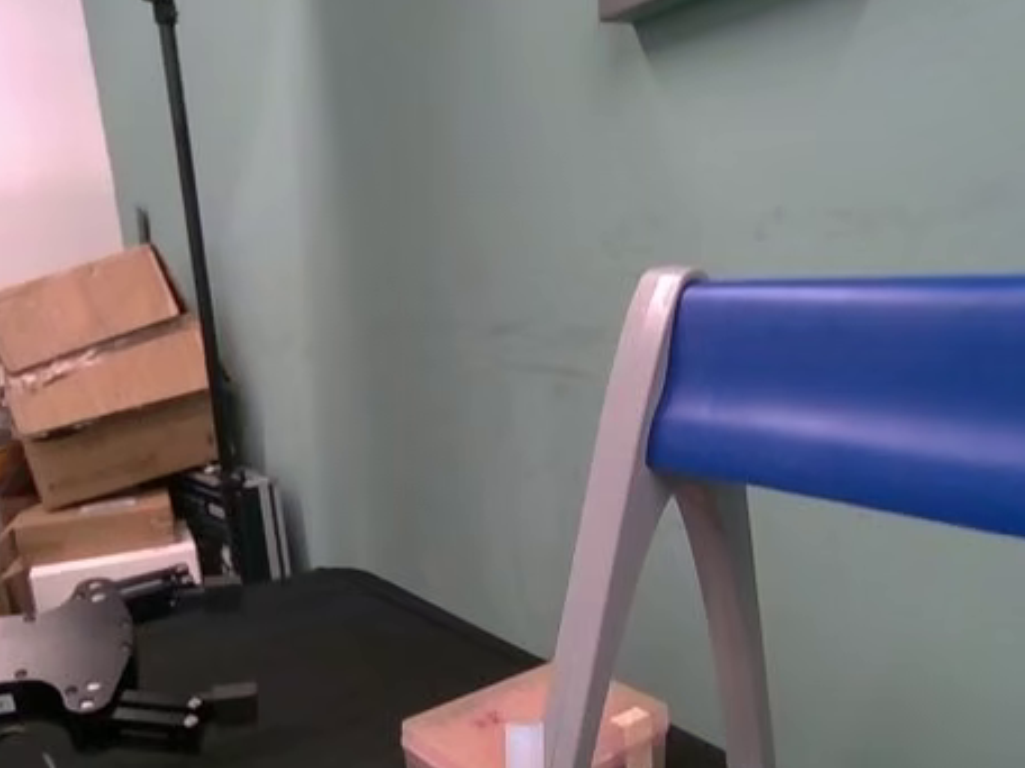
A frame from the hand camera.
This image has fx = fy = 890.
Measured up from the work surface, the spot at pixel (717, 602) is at 132 mm.
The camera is 282 mm above the work surface.
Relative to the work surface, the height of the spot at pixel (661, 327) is 254 mm.
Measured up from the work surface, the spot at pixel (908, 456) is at 220 mm.
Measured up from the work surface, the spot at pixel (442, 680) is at 0 mm.
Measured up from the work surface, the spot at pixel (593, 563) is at 170 mm.
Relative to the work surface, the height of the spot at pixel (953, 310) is 260 mm.
